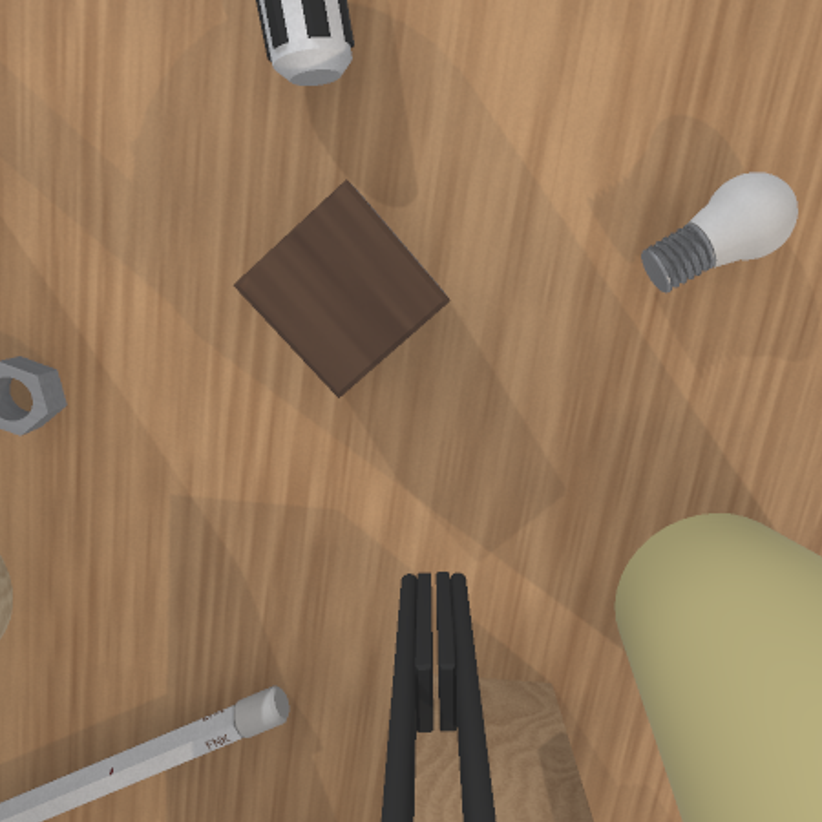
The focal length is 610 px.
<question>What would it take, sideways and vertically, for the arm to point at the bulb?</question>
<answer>6.5 cm right and 6.7 cm up to line up with the bulb.</answer>
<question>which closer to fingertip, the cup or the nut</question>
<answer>The cup.</answer>
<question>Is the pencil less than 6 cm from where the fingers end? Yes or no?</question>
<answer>No.</answer>
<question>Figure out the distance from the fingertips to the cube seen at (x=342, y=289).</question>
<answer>My estimate: 6.2 cm.</answer>
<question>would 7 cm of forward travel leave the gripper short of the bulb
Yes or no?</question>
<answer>No.</answer>
